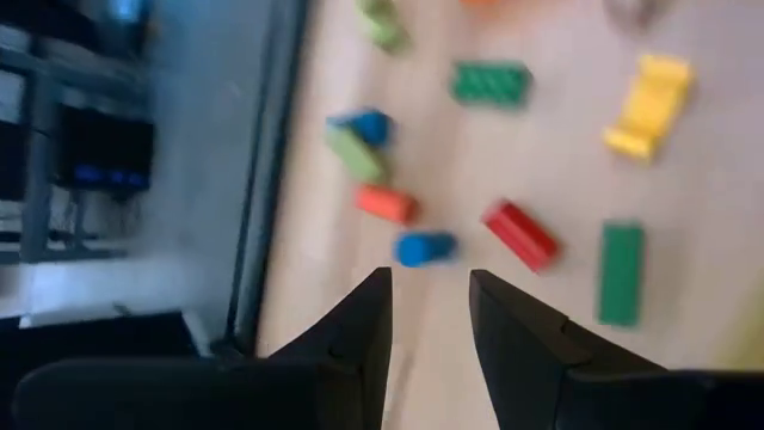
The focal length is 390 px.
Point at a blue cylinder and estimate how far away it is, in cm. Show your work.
Location: (423, 249)
Edge pixels: (425, 233), (426, 263)
Size in pixels = sqrt((426 - 425)^2 + (263 - 233)^2) = 30 px
Real size: about 2.5 cm
Depth = focal length * real size / size in pixels = 390 * 2.5 / 30 = 32.5 cm
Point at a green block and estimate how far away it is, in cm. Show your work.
Location: (618, 264)
Edge pixels: (616, 324), (624, 223)
Size in pixels = sqrt((624 - 616)^2 + (324 - 223)^2) = 101 px
Real size: about 7.3 cm
Depth = focal length * real size / size in pixels = 390 * 7.3 / 101 = 28.2 cm
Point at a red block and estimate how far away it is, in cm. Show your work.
Location: (521, 233)
Edge pixels: (493, 206), (550, 262)
Size in pixels = sqrt((550 - 493)^2 + (262 - 206)^2) = 80 px
Real size: about 6.2 cm
Depth = focal length * real size / size in pixels = 390 * 6.2 / 80 = 30.2 cm
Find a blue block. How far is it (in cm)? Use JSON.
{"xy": [370, 121], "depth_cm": 38.7}
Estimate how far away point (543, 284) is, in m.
0.318
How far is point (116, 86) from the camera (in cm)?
256.9
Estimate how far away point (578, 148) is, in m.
0.306
